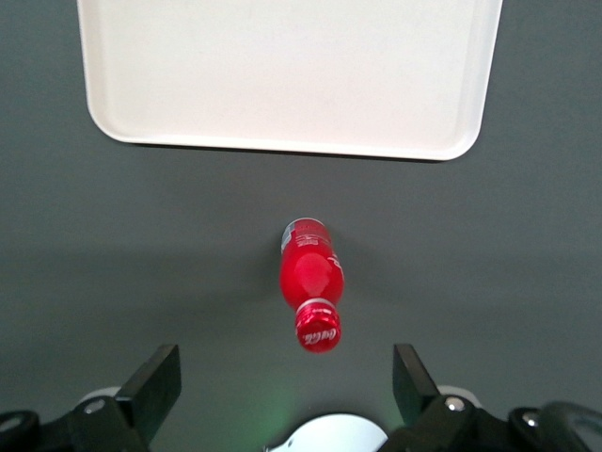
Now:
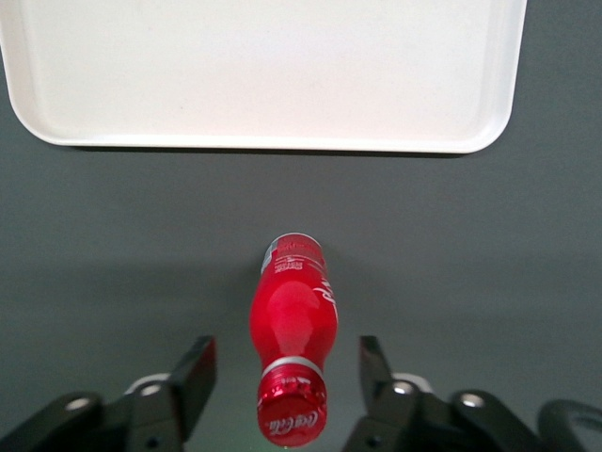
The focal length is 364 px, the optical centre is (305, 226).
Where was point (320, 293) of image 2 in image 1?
[332, 261]
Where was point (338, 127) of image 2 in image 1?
[345, 136]
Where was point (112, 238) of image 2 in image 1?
[160, 218]
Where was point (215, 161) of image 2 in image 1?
[247, 159]
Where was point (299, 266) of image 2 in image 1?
[315, 242]
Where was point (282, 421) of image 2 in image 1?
[313, 334]
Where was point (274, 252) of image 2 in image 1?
[292, 232]
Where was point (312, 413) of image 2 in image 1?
[332, 330]
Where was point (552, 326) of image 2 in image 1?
[507, 299]
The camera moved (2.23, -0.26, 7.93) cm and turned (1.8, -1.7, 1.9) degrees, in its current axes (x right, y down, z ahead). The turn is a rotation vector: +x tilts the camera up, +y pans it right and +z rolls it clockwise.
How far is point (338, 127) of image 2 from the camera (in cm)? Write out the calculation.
In image 1: (345, 136)
Lens distortion: small
With the camera's turn undone = (345, 136) rotated by (-1.8, 1.7, -1.9) degrees = (353, 146)
Shift in y = 146 − 127 = 19 px
Pixels from centre = 146 − 226 = -80 px
Depth = (focal length × move down − pixels from centre × move ahead) ÷ shift = (364 × (-0.26) − (-80) × 7.93) ÷ 19 = (-94.64 − (-634.4)) ÷ 19 = 539.76 ÷ 19 = 28.4 cm
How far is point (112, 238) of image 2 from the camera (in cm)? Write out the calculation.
In image 1: (160, 218)
Lens distortion: small
With the camera's turn undone = (160, 218) rotated by (-1.8, 1.7, -1.9) degrees = (172, 234)
Shift in x = 172 − 112 = 60 px
Pixels from centre = 172 − 305 = -133 px
Depth = (focal length × move right − pixels from centre × move ahead) ÷ shift = (364 × 2.23 − (-133) × 7.93) ÷ 60 = (811.72 − (-1054.69)) ÷ 60 = 1866.41 ÷ 60 = 31.1 cm
